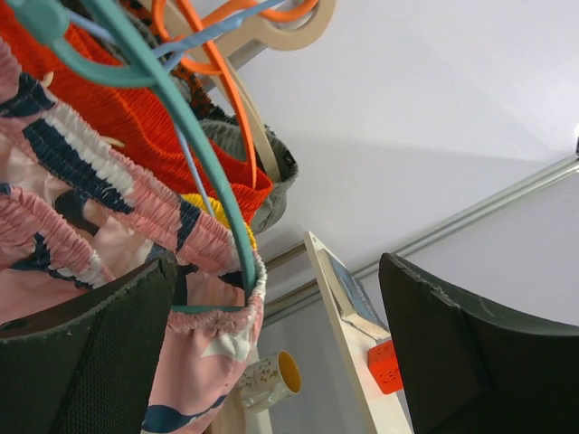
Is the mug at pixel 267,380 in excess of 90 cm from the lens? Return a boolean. false
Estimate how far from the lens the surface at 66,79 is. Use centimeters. 21.9 cm
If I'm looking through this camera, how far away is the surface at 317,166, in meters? 0.643 m
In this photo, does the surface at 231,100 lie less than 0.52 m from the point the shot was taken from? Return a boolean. true
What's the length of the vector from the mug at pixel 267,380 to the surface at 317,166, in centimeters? 41.4 cm
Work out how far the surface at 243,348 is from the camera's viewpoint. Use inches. 7.8 in
